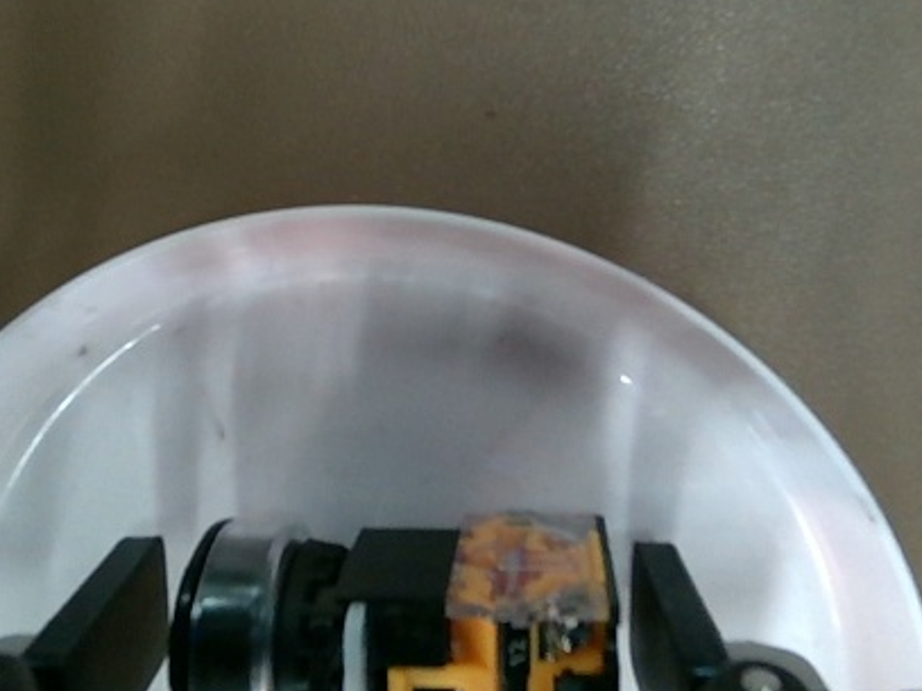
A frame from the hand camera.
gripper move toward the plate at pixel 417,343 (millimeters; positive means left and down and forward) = (-3, -45, -8)
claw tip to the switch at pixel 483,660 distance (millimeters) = 43
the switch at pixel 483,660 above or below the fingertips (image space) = below
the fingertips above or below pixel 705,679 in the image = above
